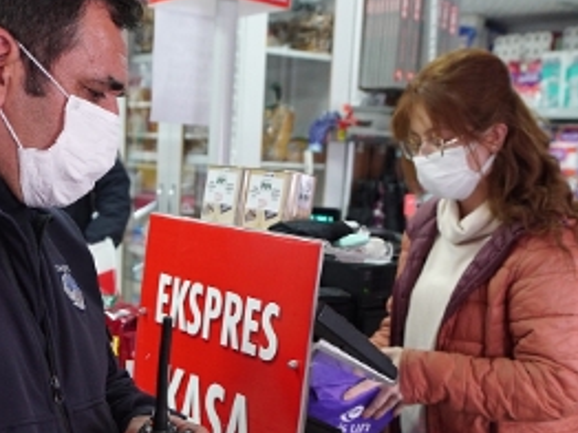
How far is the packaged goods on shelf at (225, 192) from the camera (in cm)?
195.9
